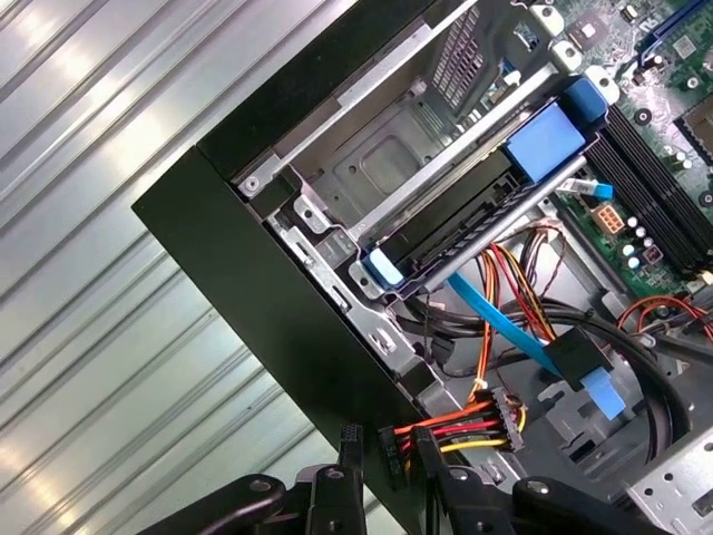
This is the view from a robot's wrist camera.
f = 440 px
Q: how far away is the disk at (468,217) from the camera in this shot
Use inches. Number only.
A: 7.2
Q: How much distance separates the camera from the point at (51,75) in inches? Number only.
A: 13.3
Q: How do the point at (459,35) and the point at (237,502) compare, which is closer to the camera?
A: point at (237,502)
Q: Okay, the point at (601,346) versus the point at (508,333): which one's closer to the camera?
A: point at (508,333)
